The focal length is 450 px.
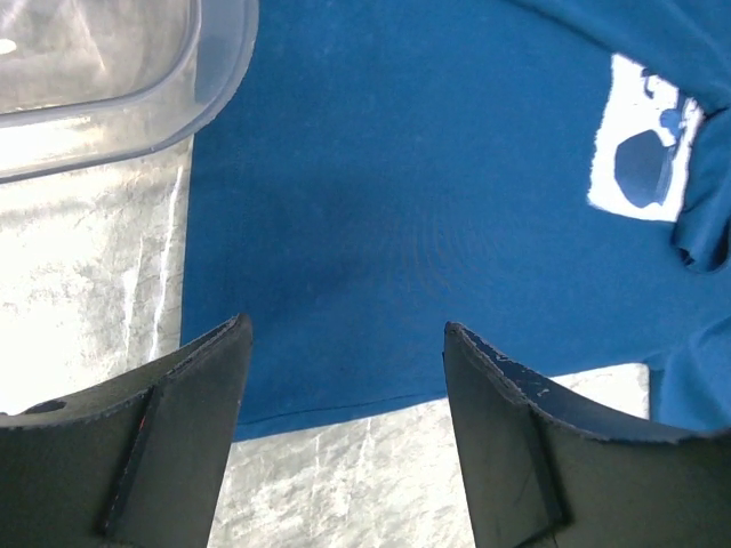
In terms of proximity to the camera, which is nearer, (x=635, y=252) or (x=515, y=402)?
(x=515, y=402)

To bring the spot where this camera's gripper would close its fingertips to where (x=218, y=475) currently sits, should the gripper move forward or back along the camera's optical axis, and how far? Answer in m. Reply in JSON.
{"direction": "back", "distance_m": 0.029}

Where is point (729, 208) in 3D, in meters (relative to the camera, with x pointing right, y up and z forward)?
(0.322, 0.061, 0.390)

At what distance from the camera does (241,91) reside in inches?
7.86

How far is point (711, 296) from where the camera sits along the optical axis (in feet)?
1.344

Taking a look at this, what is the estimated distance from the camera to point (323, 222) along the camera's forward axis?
0.748ft

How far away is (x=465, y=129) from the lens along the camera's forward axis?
0.846ft

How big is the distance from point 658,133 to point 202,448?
0.384m

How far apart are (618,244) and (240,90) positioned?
0.293 meters

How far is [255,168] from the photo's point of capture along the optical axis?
20.8 centimetres

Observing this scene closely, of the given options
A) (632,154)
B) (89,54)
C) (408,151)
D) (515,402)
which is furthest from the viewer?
(632,154)

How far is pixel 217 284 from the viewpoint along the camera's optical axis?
0.209 metres

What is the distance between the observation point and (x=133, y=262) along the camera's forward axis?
19.2 centimetres

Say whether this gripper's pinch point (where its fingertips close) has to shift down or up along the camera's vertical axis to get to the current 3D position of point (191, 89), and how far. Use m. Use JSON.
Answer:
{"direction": "up", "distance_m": 0.066}

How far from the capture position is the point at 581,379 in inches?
13.85

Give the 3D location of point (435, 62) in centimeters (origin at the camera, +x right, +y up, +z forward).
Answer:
(3.9, 11.7, 24.2)

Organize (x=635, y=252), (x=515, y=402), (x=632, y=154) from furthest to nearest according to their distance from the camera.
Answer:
(x=635, y=252) → (x=632, y=154) → (x=515, y=402)

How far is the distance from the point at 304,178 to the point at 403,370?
4.96 inches

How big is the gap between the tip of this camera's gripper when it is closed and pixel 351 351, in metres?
0.101

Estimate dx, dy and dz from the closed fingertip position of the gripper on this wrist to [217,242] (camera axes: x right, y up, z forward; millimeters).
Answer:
(-62, 34, 57)

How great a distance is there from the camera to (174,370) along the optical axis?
9.7 cm

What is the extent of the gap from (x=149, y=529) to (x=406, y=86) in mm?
222

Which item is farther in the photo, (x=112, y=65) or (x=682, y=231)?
(x=682, y=231)

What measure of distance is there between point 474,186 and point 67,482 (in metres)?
0.248

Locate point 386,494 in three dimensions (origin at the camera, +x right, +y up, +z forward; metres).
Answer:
(0.014, -0.138, 0.281)

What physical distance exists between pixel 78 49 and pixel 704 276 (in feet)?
1.590

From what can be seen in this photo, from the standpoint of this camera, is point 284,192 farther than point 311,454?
No
